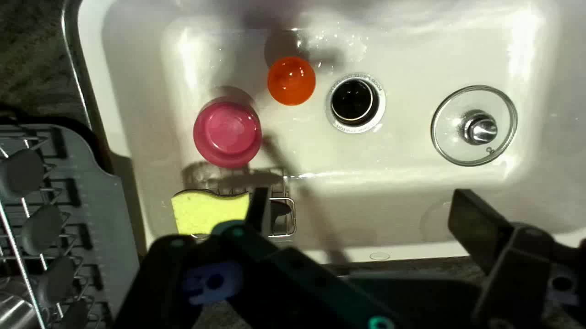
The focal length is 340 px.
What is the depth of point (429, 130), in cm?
64.2
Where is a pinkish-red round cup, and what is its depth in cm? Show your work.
Location: (227, 134)
Edges: (193, 127), (262, 141)
Span in pixels = sqrt((262 - 193)^2 + (141 - 127)^2) = 70 px
Actual span: about 12.3 cm
Distance from the camera = focal length * actual span / span in pixels = 340 * 12.3 / 70 = 59.7 cm
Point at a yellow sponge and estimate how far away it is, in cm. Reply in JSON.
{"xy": [208, 213], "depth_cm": 50.5}
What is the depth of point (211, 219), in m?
0.508
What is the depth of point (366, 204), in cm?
63.5
